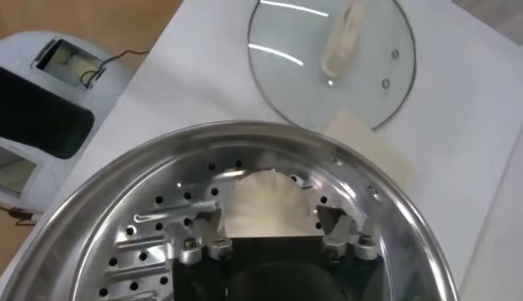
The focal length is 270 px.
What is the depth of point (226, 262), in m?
0.143
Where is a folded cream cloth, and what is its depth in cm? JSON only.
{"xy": [368, 148], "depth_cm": 42.5}
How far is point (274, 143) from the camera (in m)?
0.261
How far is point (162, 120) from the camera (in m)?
0.381
